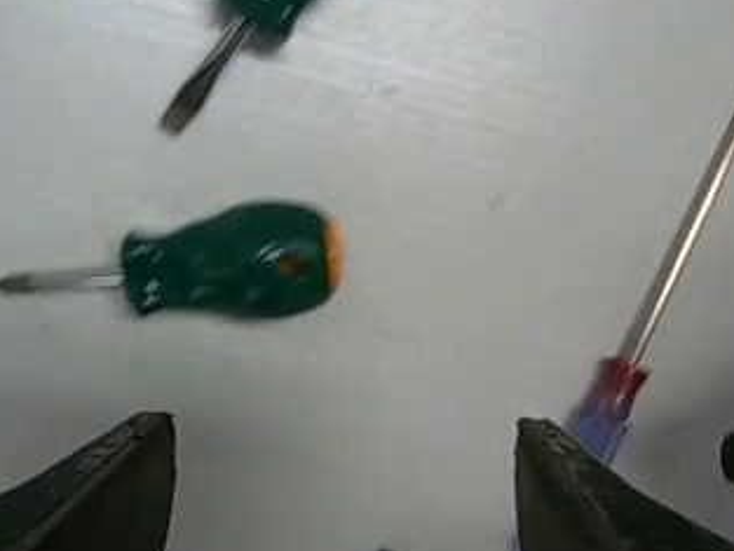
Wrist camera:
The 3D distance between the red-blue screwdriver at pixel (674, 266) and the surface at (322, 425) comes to 12.9 cm.
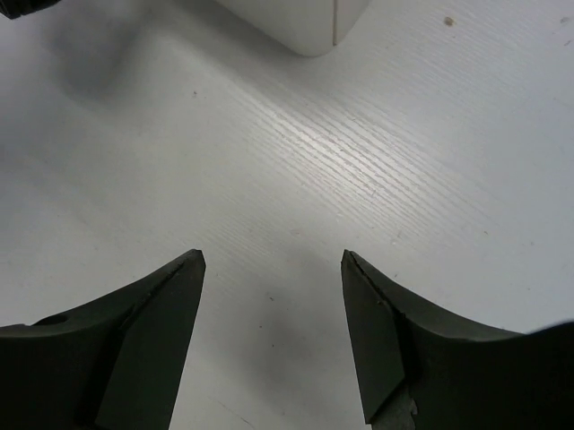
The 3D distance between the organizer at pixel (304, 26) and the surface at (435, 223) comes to 15.5 cm.
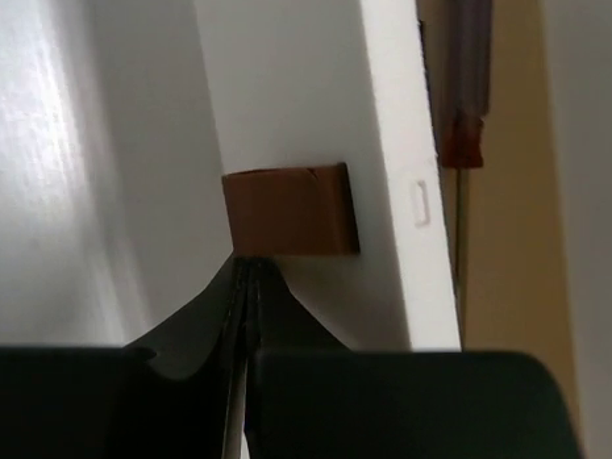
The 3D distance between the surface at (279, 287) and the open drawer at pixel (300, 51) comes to 5.0 cm.
